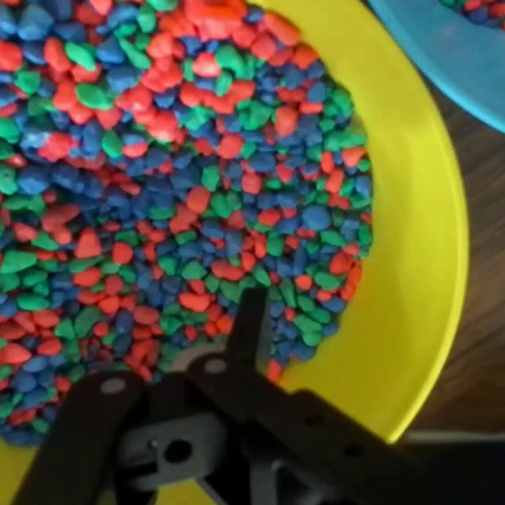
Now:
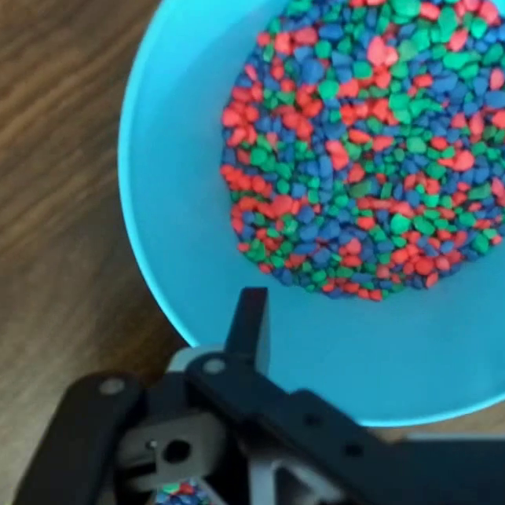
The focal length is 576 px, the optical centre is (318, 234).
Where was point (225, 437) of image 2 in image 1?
on the gripper
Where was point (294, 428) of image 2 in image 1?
on the gripper
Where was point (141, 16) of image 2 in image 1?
out of view
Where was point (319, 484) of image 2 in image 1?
on the gripper
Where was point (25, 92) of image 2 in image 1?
out of view
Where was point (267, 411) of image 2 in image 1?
on the gripper
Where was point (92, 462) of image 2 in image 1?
on the gripper
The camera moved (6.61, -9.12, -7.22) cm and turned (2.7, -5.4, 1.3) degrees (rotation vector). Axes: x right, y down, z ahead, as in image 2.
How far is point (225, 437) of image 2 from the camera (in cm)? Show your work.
Same point in image 1: it moves with the camera, so can't triangulate
Depth ≈ 10.8 cm
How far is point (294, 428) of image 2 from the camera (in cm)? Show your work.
Same point in image 1: it moves with the camera, so can't triangulate
Depth ≈ 8.9 cm
